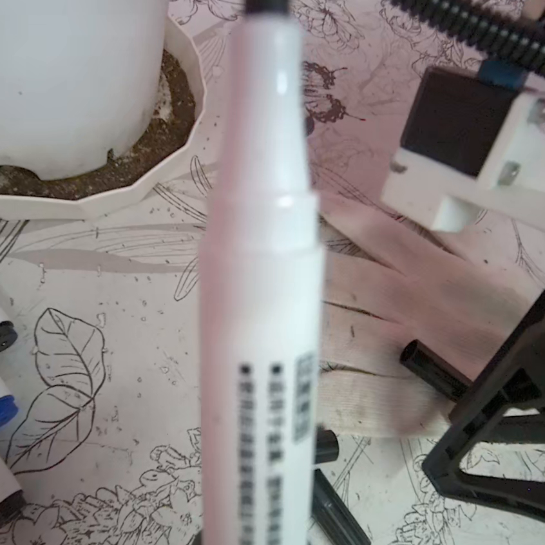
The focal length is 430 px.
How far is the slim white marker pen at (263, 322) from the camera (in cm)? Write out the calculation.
Physical size: about 1.3 cm
Edges: (201, 322), (321, 322)
Size in pixels = 321 - 201 = 120 px
Depth = focal length * physical size / size in pixels = 430 * 1.3 / 120 = 4.7 cm
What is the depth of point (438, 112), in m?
0.141
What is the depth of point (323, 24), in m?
0.323
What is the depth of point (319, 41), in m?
0.313
